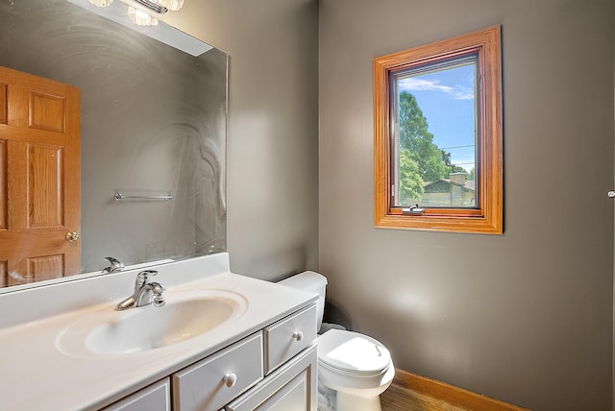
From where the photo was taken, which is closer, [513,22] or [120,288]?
[120,288]

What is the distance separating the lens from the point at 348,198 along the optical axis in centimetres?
198

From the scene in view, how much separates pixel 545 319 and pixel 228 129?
178 cm

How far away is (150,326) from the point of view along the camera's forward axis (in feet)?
3.17

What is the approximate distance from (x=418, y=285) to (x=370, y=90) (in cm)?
123

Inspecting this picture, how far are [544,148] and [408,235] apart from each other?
30.6 inches

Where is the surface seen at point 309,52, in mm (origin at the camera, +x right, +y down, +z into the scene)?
(16, -1018, 1989)

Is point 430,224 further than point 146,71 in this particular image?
Yes

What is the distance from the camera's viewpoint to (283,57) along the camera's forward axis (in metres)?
1.77

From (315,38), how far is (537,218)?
1707 mm

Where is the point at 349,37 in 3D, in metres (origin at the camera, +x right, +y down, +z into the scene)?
(0.27, -1.09, 1.95)

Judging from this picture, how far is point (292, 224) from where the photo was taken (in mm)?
1868

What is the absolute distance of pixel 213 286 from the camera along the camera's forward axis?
3.94 feet

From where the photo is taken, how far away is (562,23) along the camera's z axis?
137 centimetres

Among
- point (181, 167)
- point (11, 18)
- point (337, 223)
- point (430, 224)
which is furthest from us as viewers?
point (337, 223)

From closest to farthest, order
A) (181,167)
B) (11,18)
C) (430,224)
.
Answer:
(11,18) < (181,167) < (430,224)

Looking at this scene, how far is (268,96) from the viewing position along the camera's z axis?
5.51 feet

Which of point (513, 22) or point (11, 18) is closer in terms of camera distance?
point (11, 18)

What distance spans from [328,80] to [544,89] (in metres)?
1.20

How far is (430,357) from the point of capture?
5.67ft

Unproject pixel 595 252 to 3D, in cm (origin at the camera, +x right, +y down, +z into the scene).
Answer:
(128, 21, 133)

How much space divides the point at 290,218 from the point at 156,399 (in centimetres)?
130

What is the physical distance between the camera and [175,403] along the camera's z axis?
25.5 inches
